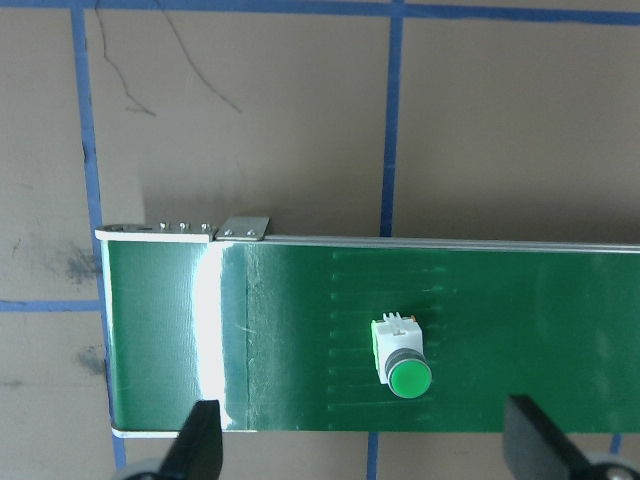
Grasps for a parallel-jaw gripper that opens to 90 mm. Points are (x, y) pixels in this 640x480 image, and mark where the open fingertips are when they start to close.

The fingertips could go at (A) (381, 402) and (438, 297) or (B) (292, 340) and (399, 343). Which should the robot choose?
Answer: A

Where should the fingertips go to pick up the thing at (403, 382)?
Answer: [[361, 353], [436, 344]]

